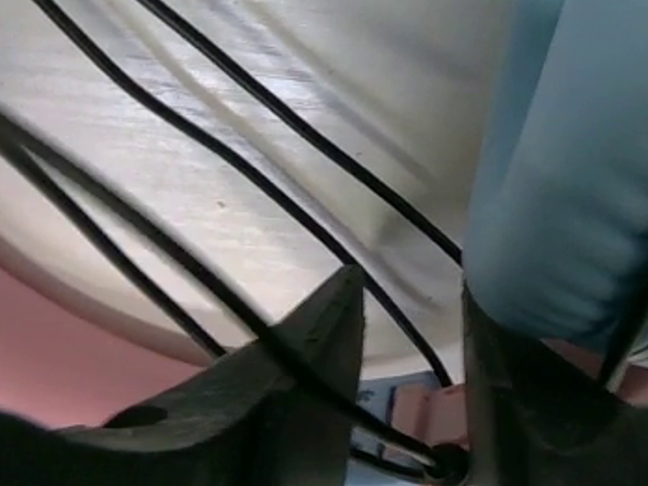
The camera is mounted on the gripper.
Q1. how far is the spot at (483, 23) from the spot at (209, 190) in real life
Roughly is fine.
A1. ~7 cm

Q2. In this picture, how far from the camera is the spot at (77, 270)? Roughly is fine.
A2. ~17 cm

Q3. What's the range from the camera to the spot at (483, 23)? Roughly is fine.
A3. ~13 cm

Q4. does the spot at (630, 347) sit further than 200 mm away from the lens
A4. No

